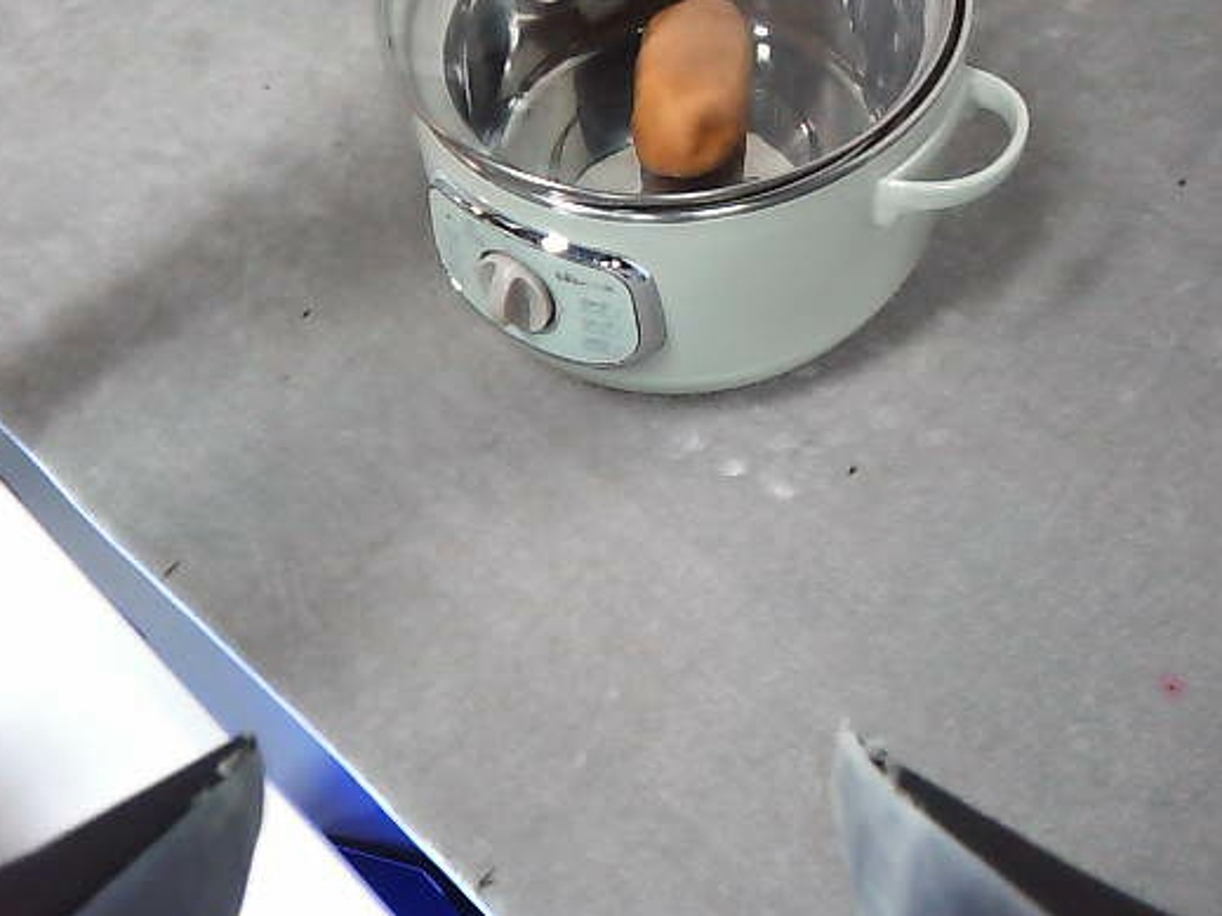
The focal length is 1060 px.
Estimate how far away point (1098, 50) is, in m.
0.581
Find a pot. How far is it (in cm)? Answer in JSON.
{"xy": [738, 304], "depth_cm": 44.1}
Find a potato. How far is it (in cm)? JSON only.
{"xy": [695, 85], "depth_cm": 47.1}
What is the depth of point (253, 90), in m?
0.651
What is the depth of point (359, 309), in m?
0.570
